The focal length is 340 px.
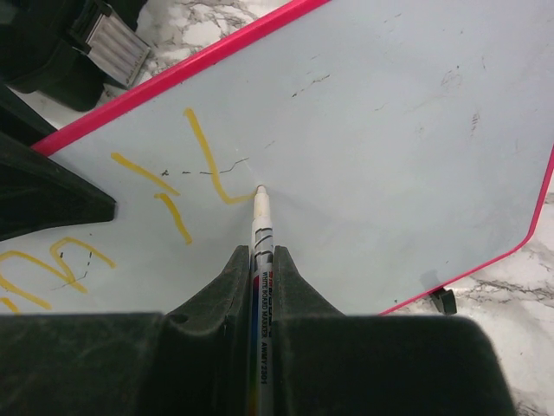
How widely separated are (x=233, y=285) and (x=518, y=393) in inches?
14.72

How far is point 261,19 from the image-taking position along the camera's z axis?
0.13 metres

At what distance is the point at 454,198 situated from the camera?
0.815 ft

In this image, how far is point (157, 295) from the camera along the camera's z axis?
220 millimetres

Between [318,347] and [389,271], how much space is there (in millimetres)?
279

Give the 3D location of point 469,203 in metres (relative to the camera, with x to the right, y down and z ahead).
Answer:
(0.145, -0.005, 0.258)

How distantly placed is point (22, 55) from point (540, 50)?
0.44 m

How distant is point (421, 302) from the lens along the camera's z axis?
1.171 ft

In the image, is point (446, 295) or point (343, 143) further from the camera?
point (446, 295)

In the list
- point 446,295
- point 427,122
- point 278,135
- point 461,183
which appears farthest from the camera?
point 446,295

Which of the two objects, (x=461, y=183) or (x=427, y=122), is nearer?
(x=427, y=122)

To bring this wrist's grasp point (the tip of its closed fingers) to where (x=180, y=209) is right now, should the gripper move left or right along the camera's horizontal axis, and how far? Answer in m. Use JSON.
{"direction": "left", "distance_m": 0.046}

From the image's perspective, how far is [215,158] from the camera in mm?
165

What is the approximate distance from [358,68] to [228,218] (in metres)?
0.10

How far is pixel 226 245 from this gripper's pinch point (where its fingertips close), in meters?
0.07

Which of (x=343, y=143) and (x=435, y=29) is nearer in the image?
(x=435, y=29)

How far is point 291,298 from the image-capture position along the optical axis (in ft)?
0.29

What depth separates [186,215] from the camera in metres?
0.18

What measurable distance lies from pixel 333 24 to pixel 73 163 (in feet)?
0.41

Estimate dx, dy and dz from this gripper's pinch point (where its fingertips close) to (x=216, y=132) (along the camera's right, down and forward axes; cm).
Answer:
(-2.3, -5.5, 0.7)

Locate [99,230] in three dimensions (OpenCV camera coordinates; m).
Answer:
(-0.092, 0.011, 0.173)

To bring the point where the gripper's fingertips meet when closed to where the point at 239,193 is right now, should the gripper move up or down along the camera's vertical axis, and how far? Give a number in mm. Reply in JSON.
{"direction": "up", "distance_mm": 28}

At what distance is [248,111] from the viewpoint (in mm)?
154

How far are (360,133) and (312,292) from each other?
0.12m

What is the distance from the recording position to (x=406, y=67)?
0.16 m

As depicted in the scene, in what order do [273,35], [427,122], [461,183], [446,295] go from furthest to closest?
[446,295], [461,183], [427,122], [273,35]

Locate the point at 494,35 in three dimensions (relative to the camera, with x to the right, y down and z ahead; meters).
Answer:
(0.106, -0.086, 0.165)
